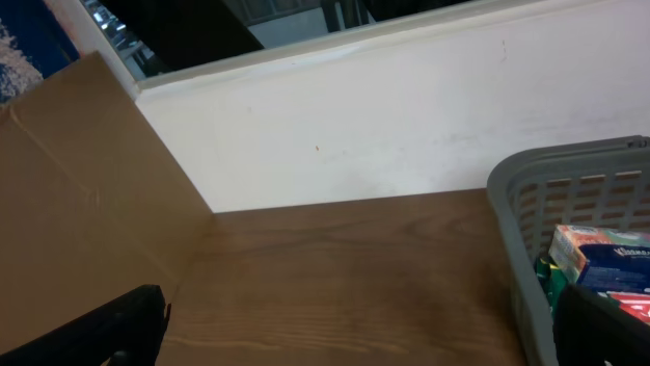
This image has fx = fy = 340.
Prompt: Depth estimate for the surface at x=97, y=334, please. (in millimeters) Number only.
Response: 69

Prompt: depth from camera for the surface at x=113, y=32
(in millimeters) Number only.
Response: 666

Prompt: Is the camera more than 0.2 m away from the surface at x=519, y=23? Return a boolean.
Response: True

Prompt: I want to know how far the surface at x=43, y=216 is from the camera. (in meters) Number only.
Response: 0.519

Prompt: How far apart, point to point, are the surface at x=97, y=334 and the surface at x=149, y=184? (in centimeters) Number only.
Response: 73.5

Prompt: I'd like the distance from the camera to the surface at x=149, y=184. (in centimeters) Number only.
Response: 72.4

